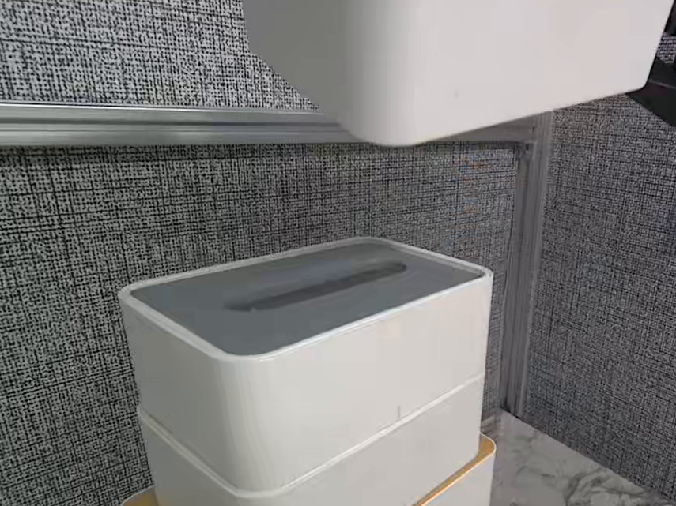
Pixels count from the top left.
How much is the distance from the surface at 535,35 to the surface at 62,43?
Answer:
43.6 cm
What's the camera's distance to the surface at 589,279?
Answer:
79.0 cm
Need to know the nearer one: the surface at 654,80 or the surface at 547,441.
Answer:
the surface at 654,80
10 cm — is the surface at 535,35 closer than that to the camera? Answer yes or no.
Answer:
no
What is the true 3D distance from the surface at 547,441 to the surface at 589,279?
Answer:
25.7 cm
What is the depth value of the surface at 62,43?
Answer:
52.6 cm
What's the z-distance of the surface at 630,200 from the camera?
Answer:
72.5 cm
what is distance of the surface at 593,416 to the camera
Answer:
80.4 cm
